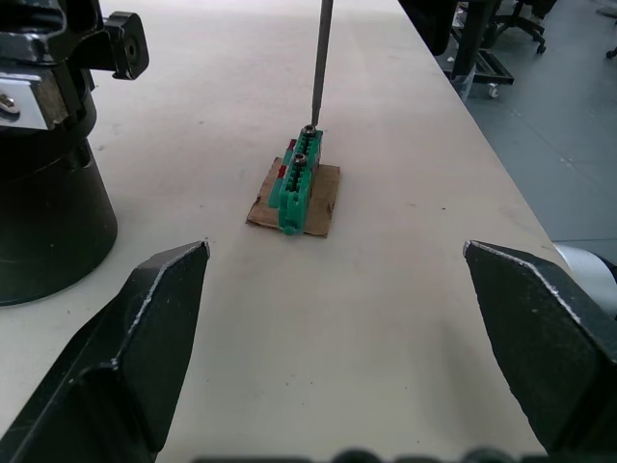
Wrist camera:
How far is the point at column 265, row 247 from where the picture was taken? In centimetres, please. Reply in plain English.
The distance between the lens and the point at column 265, row 247 is 12.1 cm.

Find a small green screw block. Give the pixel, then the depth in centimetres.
column 300, row 181, 12.3 cm

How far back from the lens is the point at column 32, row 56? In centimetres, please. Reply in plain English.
The distance from the camera to the point at column 32, row 56 is 6.4 cm.

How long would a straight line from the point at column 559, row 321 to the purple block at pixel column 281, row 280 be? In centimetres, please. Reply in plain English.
I don't see any purple block in this image.

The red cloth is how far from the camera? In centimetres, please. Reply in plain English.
This image doesn't seem to have a red cloth in it.

